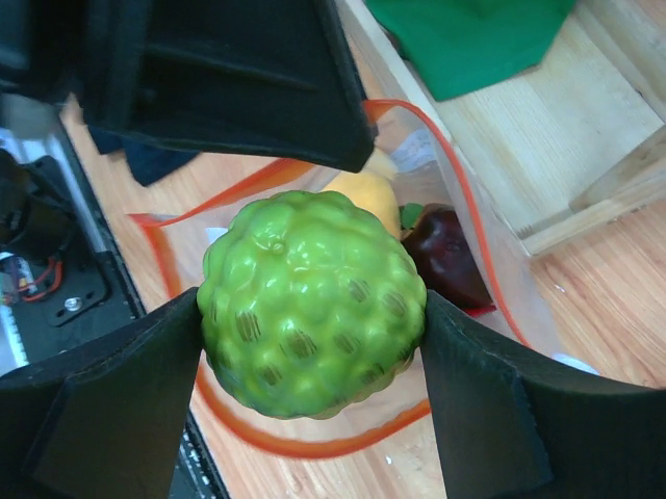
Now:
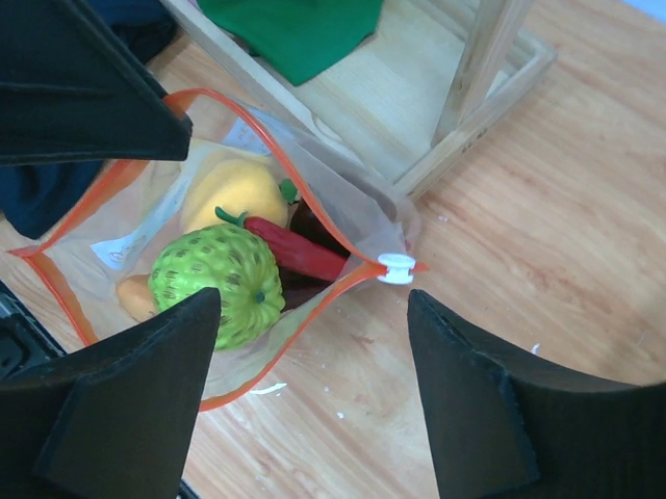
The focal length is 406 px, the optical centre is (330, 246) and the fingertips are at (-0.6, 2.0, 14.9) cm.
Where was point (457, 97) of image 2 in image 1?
[633, 166]
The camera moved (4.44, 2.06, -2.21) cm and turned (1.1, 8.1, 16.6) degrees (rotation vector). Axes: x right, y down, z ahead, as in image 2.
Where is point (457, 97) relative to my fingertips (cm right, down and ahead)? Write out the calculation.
In image 1: (633, 166)
Lens distortion: small
Corrected for the turn = (633, 166) rotated by (-1.1, -8.1, -16.6) degrees = (521, 112)
Disparity in x = 521 - 457 = 64 px
Pixels from centre = 521 - 330 = 191 px
Depth = (focal length * move right - pixels from centre * move ahead) / disparity = (406 * 4.44 - 191 * (-2.21)) / 64 = (1802.64 - (-422.11)) / 64 = 2224.75 / 64 = 34.8 cm
Right of the camera: about 11.0 cm
Down from the camera: about -12.9 cm
Offset = (right, down, depth) - fingertips = (11.0, -12.9, 34.8) - (-0.6, 2.0, 14.9) = (11.6, -14.9, 19.9) cm
Would closing now pinch that exact spot? no
